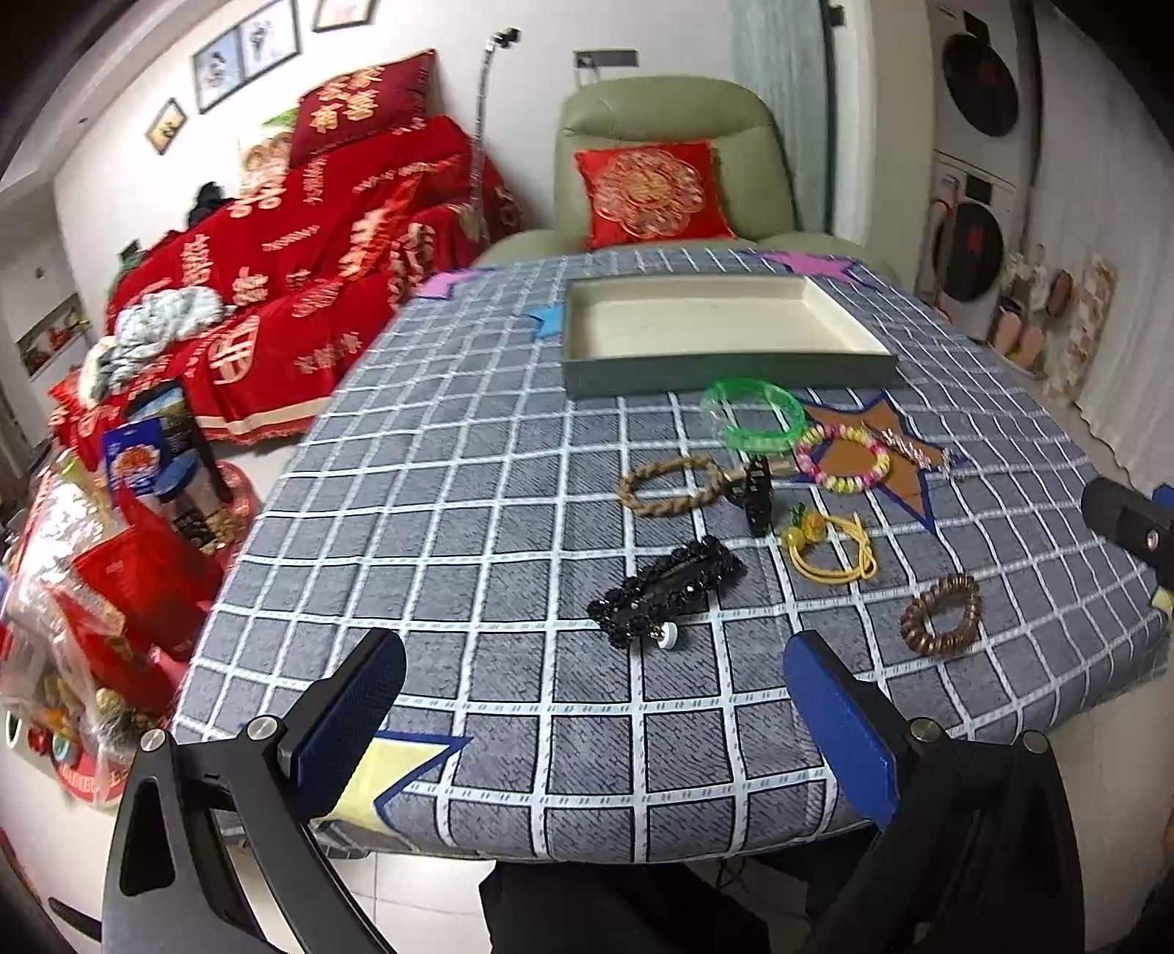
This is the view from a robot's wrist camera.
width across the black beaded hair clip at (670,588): 28 mm
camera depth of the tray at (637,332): 417 mm
